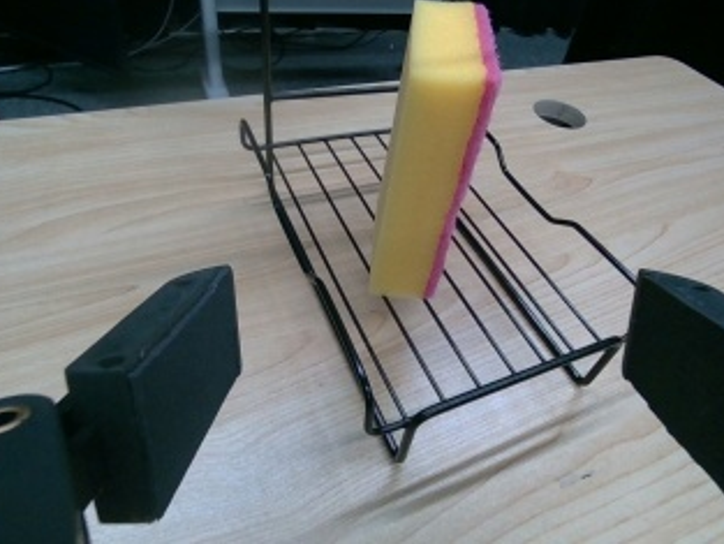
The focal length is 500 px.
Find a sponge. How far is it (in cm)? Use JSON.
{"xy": [433, 137], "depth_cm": 17.2}
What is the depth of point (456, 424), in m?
0.233
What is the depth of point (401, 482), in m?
0.212
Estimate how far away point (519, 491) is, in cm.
21.6
